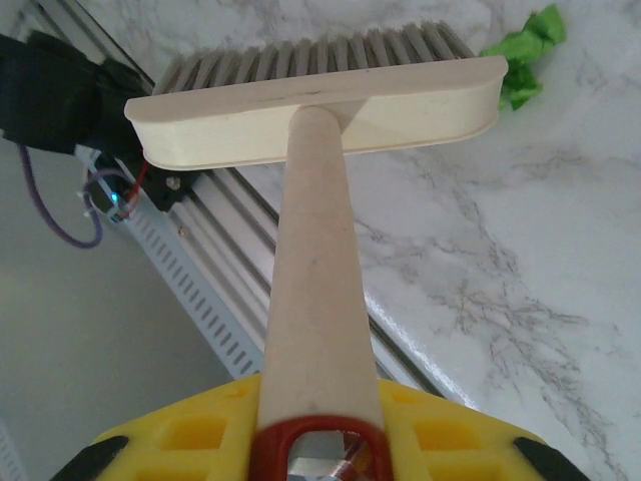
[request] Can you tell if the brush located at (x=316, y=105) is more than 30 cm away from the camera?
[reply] no
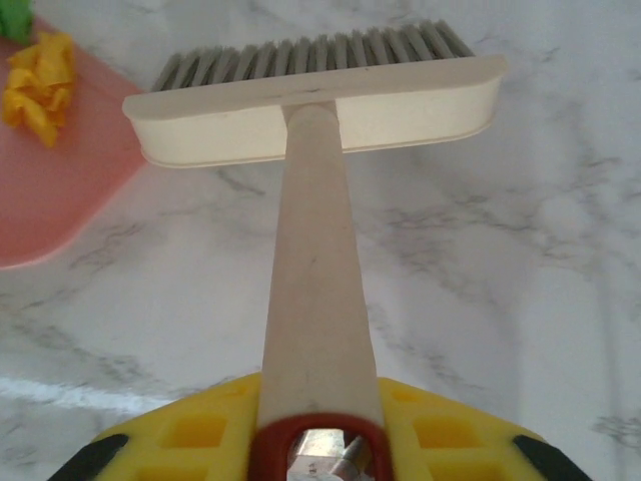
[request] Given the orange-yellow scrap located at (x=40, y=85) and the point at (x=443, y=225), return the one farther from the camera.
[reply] the point at (x=443, y=225)
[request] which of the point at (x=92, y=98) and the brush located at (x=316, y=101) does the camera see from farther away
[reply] the point at (x=92, y=98)
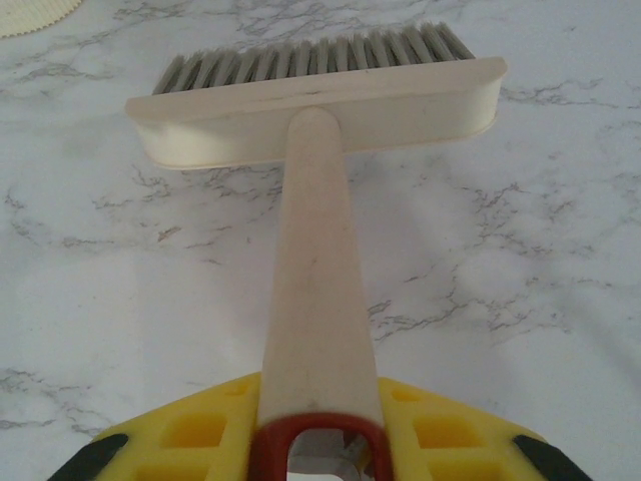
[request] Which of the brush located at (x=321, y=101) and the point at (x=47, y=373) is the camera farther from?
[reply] the point at (x=47, y=373)
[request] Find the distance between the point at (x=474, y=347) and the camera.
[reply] 21.2 cm
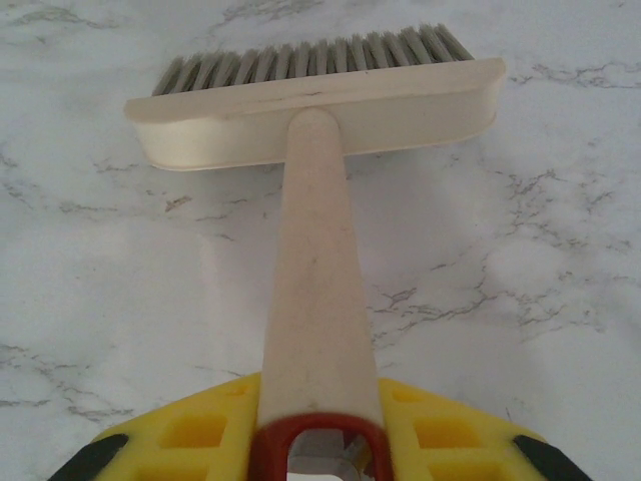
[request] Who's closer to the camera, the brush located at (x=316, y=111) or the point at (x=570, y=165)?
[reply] the brush located at (x=316, y=111)
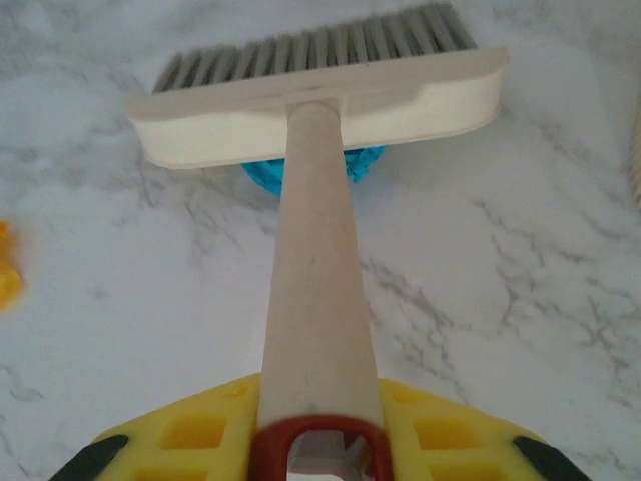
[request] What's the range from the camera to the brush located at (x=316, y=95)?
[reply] 14.8 cm
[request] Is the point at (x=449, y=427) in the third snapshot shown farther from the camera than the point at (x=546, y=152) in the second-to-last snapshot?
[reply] no
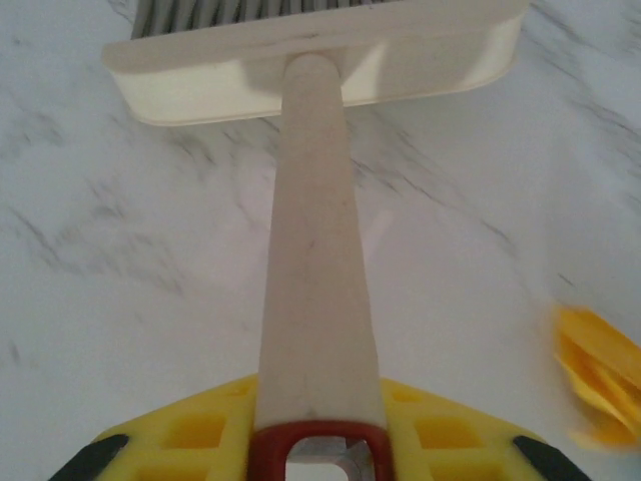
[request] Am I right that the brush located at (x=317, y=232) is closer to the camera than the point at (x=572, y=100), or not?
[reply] yes
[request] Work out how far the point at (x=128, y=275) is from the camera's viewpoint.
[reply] 15.3 cm
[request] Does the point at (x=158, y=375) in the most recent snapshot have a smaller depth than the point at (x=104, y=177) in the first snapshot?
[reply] yes
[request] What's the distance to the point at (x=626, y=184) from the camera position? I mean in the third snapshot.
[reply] 24.9 cm
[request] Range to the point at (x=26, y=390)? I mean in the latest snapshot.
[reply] 14.1 cm
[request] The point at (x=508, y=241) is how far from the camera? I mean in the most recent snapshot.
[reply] 15.9 cm
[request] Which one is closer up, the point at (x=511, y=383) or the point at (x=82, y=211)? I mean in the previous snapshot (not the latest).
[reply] the point at (x=511, y=383)
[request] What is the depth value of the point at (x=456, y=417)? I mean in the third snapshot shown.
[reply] 7.2 cm
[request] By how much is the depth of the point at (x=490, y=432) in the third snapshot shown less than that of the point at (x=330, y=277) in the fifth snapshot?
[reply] 2.1 cm
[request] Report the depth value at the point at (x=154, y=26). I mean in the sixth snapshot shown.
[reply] 17.1 cm
